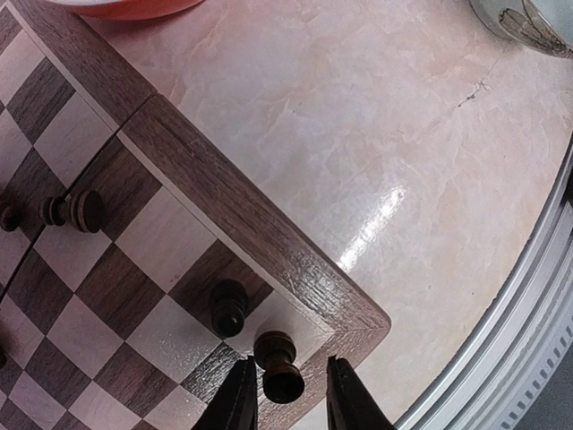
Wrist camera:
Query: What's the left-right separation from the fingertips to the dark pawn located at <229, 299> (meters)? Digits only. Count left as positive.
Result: 0.021
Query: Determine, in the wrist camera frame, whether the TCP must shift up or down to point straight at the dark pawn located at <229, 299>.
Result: up
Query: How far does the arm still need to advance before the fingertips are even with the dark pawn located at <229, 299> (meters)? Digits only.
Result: 0.020
